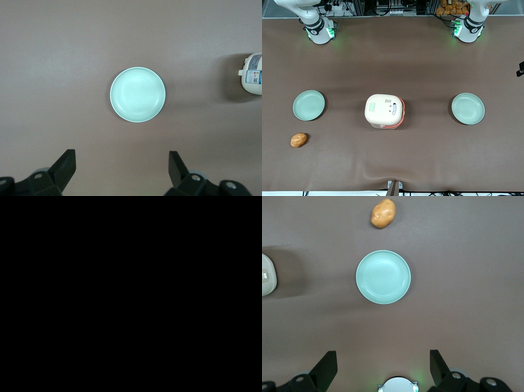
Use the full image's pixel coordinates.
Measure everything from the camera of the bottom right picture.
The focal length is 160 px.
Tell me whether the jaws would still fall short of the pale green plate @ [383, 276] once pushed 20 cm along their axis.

yes

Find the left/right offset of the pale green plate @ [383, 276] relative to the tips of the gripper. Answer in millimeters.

left 33 mm

